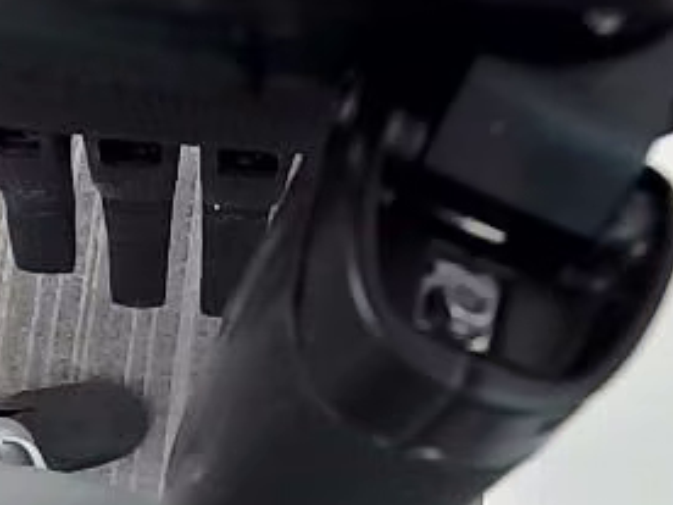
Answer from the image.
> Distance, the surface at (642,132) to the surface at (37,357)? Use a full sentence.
The vector from the surface at (642,132) to the surface at (37,357) has a length of 0.572 metres.
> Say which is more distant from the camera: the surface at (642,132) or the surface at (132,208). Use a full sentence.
In this photo, of the surface at (642,132) and the surface at (132,208), the more distant one is the surface at (132,208).
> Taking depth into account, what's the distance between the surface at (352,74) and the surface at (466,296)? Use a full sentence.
As the crow flies, the surface at (352,74) to the surface at (466,296) is 0.020 metres.
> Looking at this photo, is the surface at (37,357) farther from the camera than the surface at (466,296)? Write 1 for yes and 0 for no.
1
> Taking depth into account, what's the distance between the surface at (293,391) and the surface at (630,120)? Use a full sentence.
The straight-line distance between the surface at (293,391) and the surface at (630,120) is 0.032 metres.
